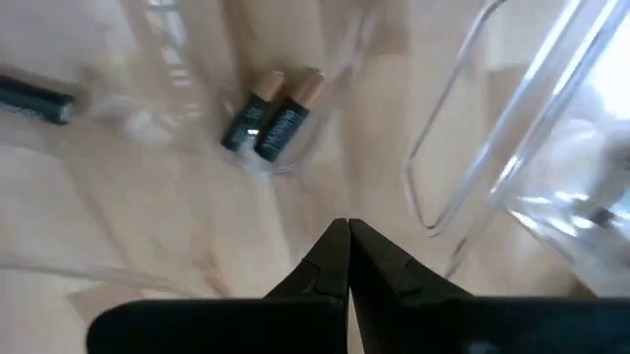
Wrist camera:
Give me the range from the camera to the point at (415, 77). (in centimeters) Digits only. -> 17.3
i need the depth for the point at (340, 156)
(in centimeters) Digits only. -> 18.4
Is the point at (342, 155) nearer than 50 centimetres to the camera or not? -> yes
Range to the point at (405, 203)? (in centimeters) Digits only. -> 20.8
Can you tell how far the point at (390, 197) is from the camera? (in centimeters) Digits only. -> 20.4
